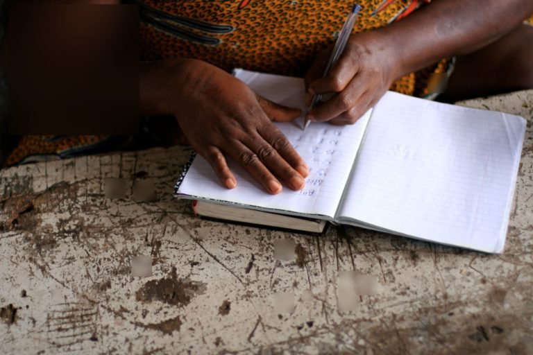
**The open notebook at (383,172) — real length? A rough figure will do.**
0.30 m.

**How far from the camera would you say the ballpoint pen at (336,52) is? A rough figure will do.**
0.77 m.

